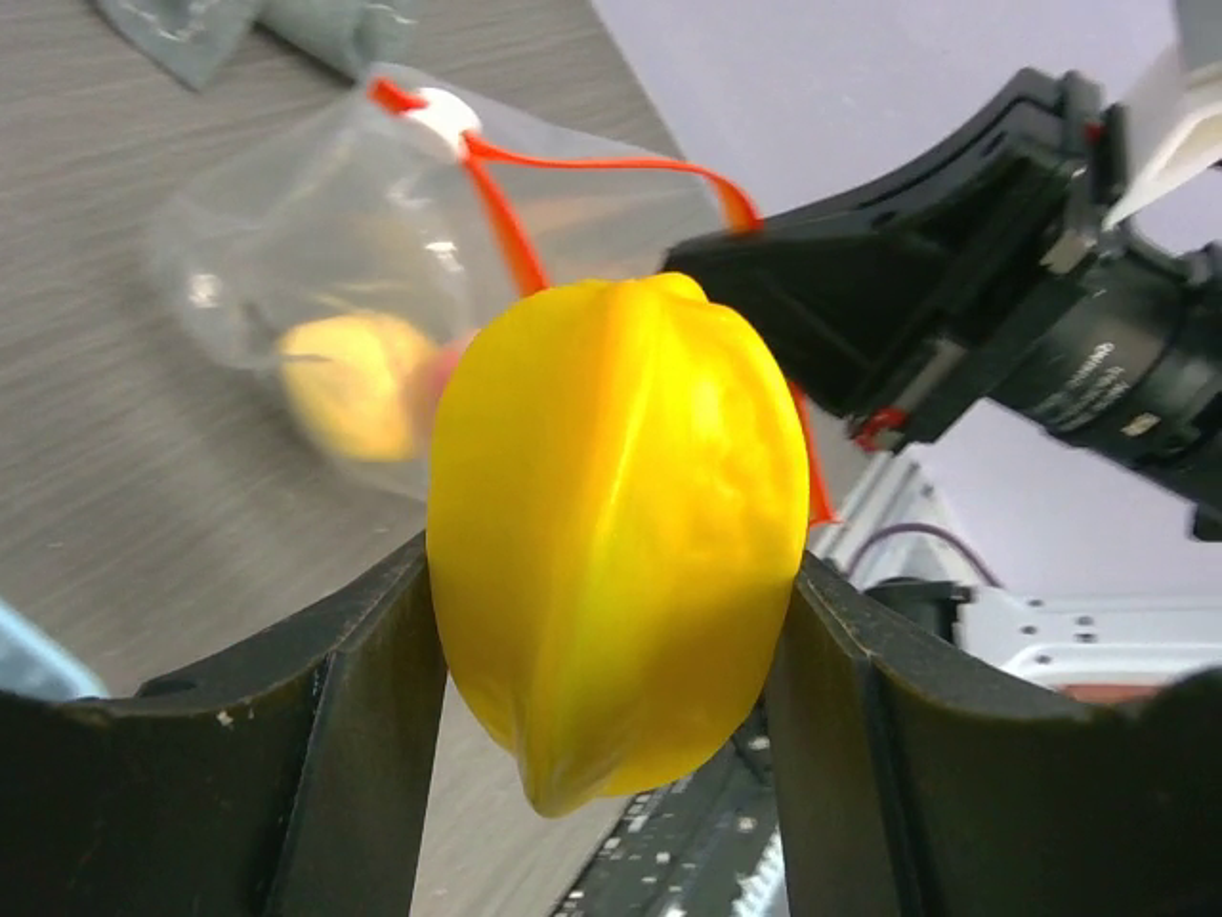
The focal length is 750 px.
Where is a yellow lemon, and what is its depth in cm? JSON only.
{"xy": [621, 486], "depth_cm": 10.3}
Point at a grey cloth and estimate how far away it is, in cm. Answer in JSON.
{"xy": [188, 37], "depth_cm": 41.5}
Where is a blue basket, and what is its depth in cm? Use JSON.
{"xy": [41, 669], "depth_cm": 25.0}
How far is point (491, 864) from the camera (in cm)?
40.1
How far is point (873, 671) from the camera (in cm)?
8.1
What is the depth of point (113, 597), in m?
0.330
